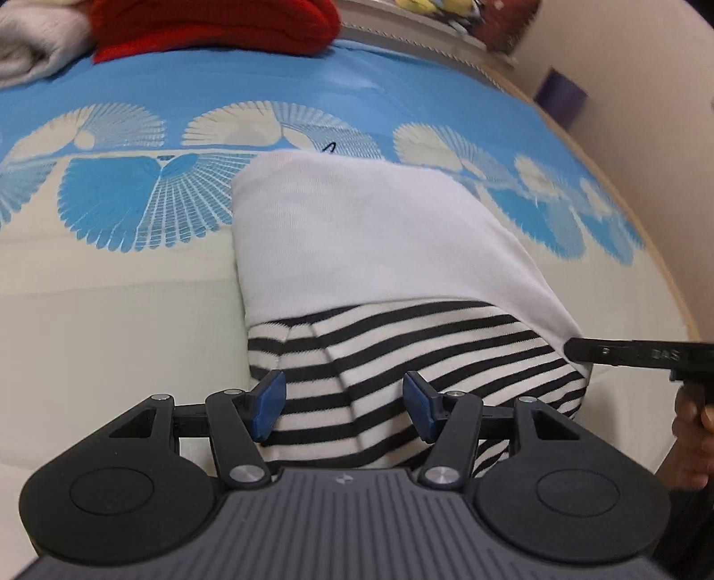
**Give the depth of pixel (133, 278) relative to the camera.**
From the viewpoint of this photo, pixel (133, 278) is 235 mm away.

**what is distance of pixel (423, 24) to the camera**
Pixel (423, 24) lies at roughly 950 mm from the camera.

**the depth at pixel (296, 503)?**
The camera is separated from pixel (296, 503) by 52 mm.

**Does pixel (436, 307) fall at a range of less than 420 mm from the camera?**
Yes

